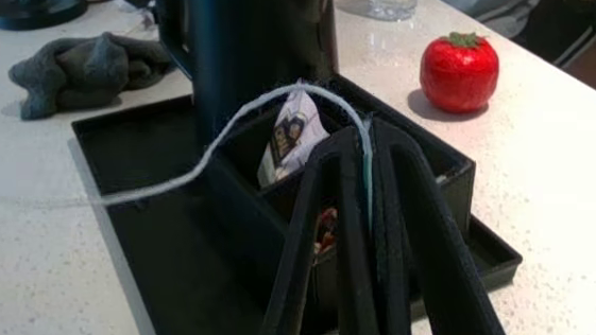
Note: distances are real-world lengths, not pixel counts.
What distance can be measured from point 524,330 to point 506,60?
418mm

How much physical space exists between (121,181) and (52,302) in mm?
149

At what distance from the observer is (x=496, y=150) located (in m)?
0.618

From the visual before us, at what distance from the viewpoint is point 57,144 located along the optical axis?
673 mm

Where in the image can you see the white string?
[210, 152]

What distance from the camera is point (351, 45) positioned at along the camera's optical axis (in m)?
0.834

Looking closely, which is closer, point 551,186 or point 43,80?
point 551,186

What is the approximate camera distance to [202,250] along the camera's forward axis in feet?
1.703

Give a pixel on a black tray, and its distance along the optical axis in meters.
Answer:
(156,266), 0.508 meters

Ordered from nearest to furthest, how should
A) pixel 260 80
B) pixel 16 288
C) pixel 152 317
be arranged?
1. pixel 152 317
2. pixel 16 288
3. pixel 260 80

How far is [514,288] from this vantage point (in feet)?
1.535

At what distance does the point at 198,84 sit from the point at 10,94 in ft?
0.977

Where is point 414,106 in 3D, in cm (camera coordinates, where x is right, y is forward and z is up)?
(11.9, 69.5, 6.2)

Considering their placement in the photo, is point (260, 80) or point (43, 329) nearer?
point (43, 329)

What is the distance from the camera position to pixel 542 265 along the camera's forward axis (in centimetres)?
48.5

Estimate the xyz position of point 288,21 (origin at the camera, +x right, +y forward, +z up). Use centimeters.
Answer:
(-0.6, 53.2, 11.2)

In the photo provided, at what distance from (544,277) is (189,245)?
26.0cm

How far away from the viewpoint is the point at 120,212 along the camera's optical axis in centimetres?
56.9

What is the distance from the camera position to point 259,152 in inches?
21.61
